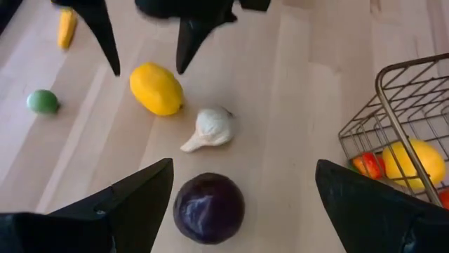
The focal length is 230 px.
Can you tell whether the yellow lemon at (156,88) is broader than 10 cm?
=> No.
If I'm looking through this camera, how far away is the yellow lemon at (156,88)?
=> 246 mm.
